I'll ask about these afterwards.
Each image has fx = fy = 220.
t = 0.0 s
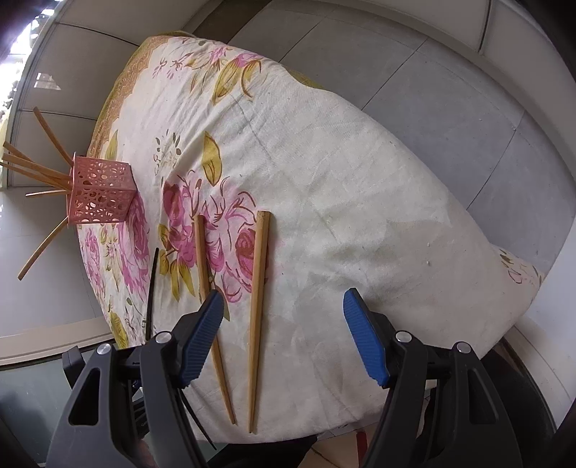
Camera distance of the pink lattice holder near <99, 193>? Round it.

roughly 21cm

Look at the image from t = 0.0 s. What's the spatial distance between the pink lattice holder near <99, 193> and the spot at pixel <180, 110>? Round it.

roughly 15cm

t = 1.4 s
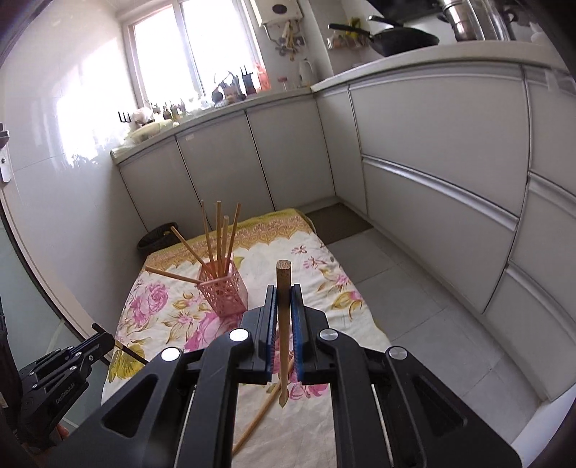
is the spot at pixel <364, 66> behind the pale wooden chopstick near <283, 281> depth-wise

yes

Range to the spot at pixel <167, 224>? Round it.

roughly 116cm

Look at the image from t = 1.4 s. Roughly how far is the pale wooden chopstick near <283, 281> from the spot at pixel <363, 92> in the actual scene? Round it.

roughly 84cm

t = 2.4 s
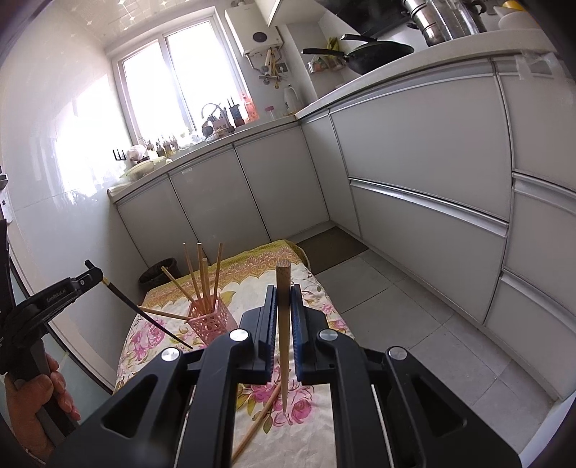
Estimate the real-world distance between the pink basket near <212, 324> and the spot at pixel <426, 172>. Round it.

roughly 63cm

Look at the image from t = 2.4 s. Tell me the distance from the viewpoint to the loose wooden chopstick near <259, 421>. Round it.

roughly 25cm

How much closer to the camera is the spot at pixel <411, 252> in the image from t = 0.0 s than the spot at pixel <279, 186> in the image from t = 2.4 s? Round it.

117cm

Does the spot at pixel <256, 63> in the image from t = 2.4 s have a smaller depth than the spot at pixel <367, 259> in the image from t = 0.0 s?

no

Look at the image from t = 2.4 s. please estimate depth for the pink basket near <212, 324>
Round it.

roughly 41cm

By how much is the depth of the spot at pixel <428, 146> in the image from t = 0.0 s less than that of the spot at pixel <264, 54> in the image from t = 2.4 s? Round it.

100cm

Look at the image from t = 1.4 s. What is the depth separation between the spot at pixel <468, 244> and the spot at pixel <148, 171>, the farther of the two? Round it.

roughly 59cm

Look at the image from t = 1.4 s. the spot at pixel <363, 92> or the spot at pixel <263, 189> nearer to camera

the spot at pixel <363, 92>

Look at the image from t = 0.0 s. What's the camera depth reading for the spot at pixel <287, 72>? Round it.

roughly 14cm

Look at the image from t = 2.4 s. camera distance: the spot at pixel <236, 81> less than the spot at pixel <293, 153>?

no

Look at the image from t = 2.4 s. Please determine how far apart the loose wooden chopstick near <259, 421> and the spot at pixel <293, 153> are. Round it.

roughly 124cm

